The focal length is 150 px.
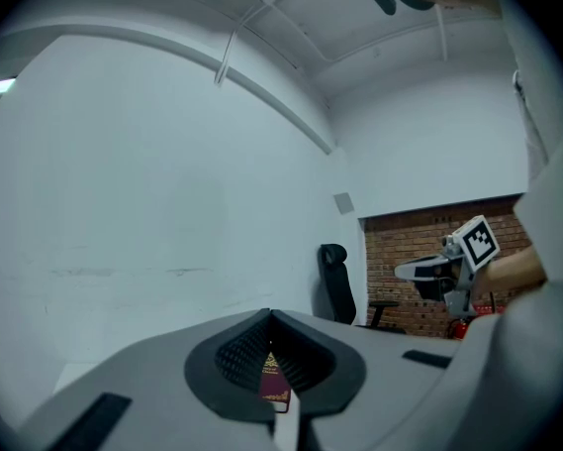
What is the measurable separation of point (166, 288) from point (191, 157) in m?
0.492

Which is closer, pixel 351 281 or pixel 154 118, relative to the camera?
pixel 154 118

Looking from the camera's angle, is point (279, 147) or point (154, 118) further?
point (279, 147)

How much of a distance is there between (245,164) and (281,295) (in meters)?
0.704

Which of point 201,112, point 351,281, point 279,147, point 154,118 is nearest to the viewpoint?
point 154,118

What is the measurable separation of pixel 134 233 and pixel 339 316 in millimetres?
1128

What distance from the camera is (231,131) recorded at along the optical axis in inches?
26.11

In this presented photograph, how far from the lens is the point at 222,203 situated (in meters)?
0.581

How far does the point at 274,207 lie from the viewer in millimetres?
810

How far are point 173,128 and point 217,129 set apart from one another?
20.5cm

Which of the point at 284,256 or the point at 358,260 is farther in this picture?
the point at 358,260

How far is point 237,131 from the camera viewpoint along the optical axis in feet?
2.285

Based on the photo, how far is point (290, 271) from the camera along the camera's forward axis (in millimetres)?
828

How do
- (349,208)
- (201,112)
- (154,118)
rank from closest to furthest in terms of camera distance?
(154,118) → (201,112) → (349,208)

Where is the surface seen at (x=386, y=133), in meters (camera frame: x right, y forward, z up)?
(1.137, 1.325, 0.999)

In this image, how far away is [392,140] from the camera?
128.6cm

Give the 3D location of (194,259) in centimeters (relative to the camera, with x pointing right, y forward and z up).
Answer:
(-30.4, 46.5, -11.6)

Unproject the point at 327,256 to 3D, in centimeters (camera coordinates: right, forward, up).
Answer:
(32.2, 102.4, -21.3)

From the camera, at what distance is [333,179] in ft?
5.027

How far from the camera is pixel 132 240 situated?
0.326m

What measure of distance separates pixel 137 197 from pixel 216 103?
2.012 ft

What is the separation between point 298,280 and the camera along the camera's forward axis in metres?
0.874

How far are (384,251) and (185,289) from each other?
171.4 cm
